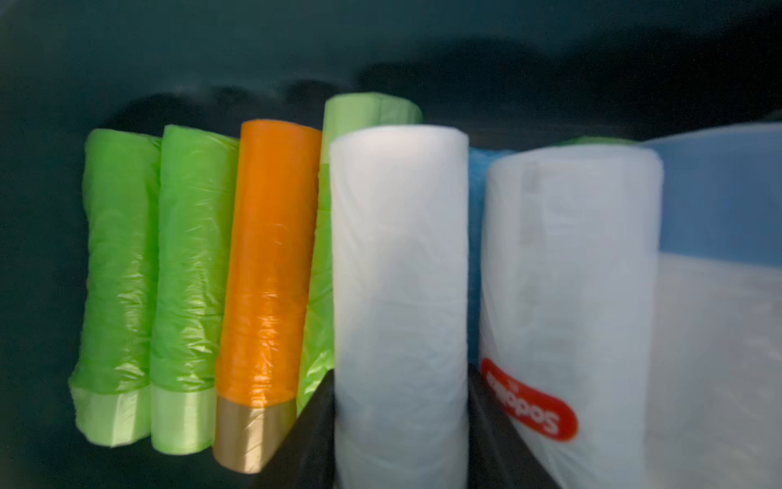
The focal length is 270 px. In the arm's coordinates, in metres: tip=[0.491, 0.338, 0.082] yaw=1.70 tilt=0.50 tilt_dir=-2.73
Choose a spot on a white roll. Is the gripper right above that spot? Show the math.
White roll: at (571, 225)
Spot straight below the gripper: (407, 370)
Gap right in the image ≈ 0.041 m
Gap up in the image ≈ 0.053 m
Image right, in the arm's axes = (cos(yaw), sin(yaw)) = (cos(1.70), sin(1.70)) = (-0.129, 0.992)
Image up, in the arm's axes = (-sin(yaw), cos(yaw)) = (-0.992, -0.129)
Move = gap right × image right + gap up × image up = 0.041 × (-0.129, 0.992) + 0.053 × (-0.992, -0.129) = (-0.058, 0.034) m
Goal = tip + move = (0.491, 0.338) + (-0.058, 0.034) = (0.433, 0.372) m
Length of the move = √((-0.058)² + 0.034²) = 0.067 m
Lined up (within 0.02 m)? 0.067 ≥ 0.02, so no
